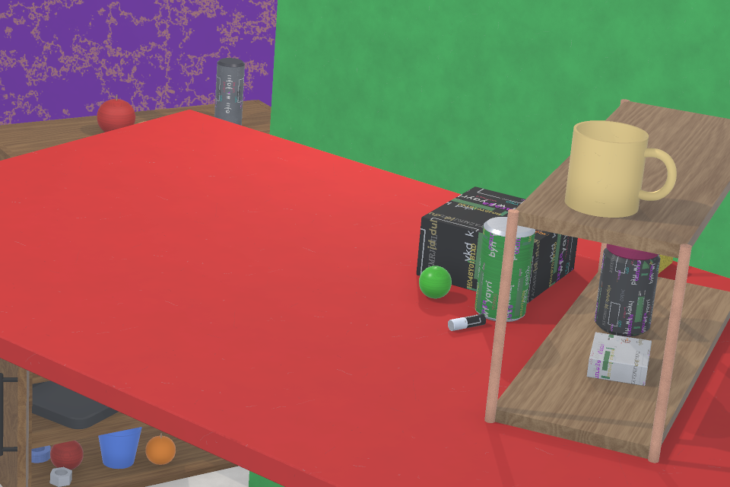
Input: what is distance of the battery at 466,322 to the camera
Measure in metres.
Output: The distance from the camera to the battery at 466,322 is 2.20 meters.
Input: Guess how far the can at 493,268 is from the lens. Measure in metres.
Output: The can at 493,268 appears at a camera distance of 2.22 meters.
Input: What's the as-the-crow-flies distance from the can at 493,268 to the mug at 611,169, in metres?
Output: The segment joining the can at 493,268 and the mug at 611,169 has a length of 0.38 meters.
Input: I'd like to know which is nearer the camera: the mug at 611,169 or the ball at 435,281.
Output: In this photo, of the mug at 611,169 and the ball at 435,281, the one closer to the camera is the mug.
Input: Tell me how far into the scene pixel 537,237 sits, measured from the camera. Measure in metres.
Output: Relative to the camera, pixel 537,237 sits at a depth of 2.30 meters.
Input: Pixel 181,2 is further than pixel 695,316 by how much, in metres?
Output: Compared with pixel 695,316, pixel 181,2 is farther from the lens by 2.80 meters.
